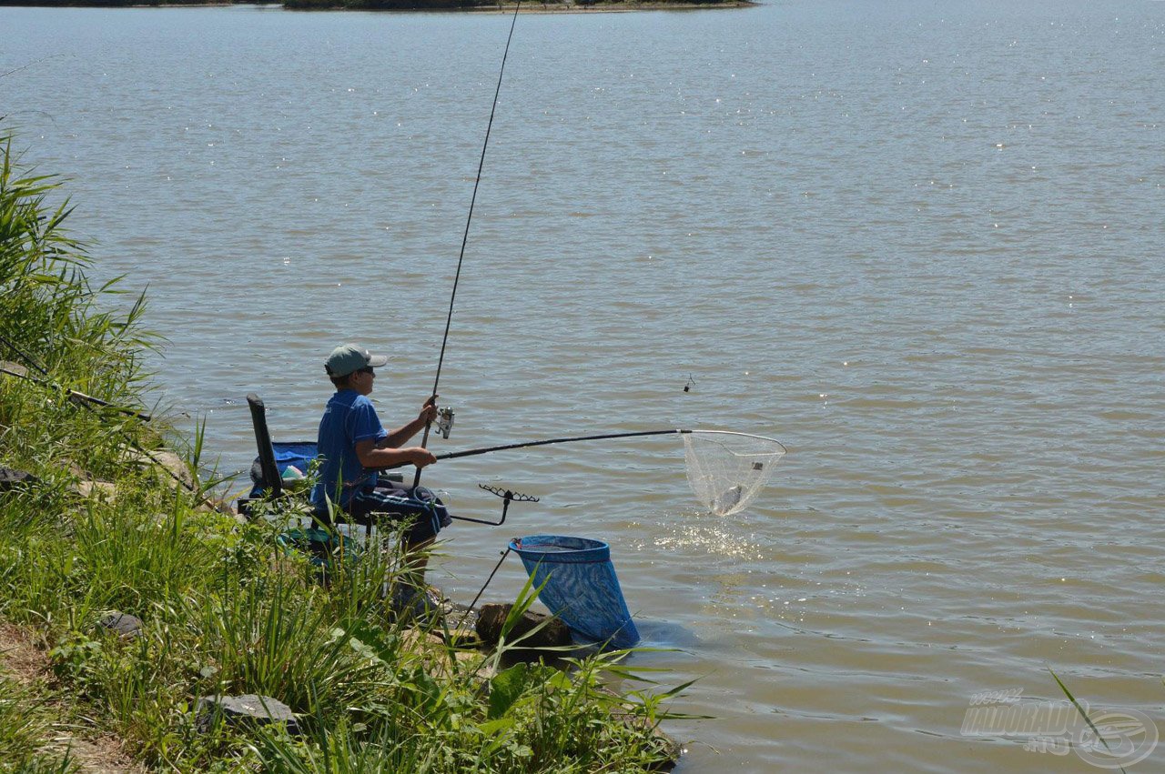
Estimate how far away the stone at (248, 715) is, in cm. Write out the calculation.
Edge pixels: (197, 711), (296, 716)
True span ≈ 26.7 cm
Span in the image = √((296 - 197)² + (716 - 711)²) = 99 px
Focal length ≈ 2650 px
Distance = focal length × true span / span in the image = 2650 × 26.7 / 99 = 714.7 cm
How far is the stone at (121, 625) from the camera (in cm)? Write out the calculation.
Edge pixels: (100, 617), (141, 630)
True span ≈ 13.0 cm
Span in the image = √((141 - 100)² + (630 - 617)²) = 43 px
Distance = focal length × true span / span in the image = 2650 × 13.0 / 43 = 801.2 cm
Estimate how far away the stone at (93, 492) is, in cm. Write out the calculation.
Edge pixels: (74, 486), (117, 494)
True span ≈ 17.4 cm
Span in the image = √((117 - 74)² + (494 - 486)²) = 44 px
Distance = focal length × true span / span in the image = 2650 × 17.4 / 44 = 1048.0 cm
